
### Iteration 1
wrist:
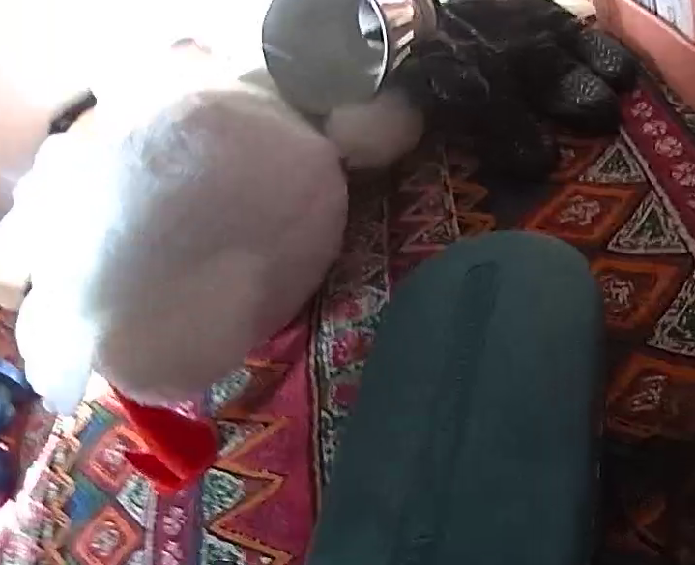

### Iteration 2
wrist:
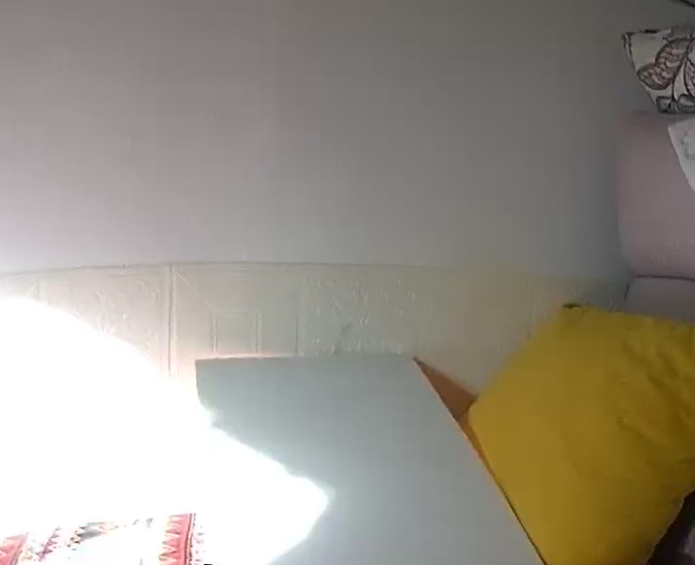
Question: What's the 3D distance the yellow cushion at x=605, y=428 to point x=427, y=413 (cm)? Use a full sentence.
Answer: The vector from the yellow cushion at x=605, y=428 to point x=427, y=413 has a length of 23.6 cm.

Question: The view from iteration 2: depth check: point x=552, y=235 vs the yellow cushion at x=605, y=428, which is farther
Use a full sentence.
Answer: Between point x=552, y=235 and the yellow cushion at x=605, y=428, the one lying at greater depth is point x=552, y=235.

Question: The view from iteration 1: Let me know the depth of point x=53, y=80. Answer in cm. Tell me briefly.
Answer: The camera is separated from point x=53, y=80 by 80.9 cm.

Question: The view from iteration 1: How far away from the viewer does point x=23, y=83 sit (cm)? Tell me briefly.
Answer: The distance from the camera to point x=23, y=83 is 80.2 cm.

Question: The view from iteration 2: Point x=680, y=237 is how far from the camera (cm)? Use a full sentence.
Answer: From where the picture was taken, point x=680, y=237 is about 69.7 cm away.

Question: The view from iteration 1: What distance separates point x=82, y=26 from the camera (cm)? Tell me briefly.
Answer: In camera coordinates, point x=82, y=26 has a depth of 75.7 cm.

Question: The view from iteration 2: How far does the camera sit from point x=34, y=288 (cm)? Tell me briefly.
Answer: In camera coordinates, point x=34, y=288 has a depth of 74.7 cm.

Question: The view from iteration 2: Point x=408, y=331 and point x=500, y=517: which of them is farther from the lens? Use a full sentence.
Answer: Ranking point x=408, y=331 and point x=500, y=517 by depth, the farther comes out as point x=408, y=331.

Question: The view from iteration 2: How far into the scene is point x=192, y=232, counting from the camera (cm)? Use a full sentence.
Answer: The estimated depth of point x=192, y=232 from the camera is 79.4 cm.

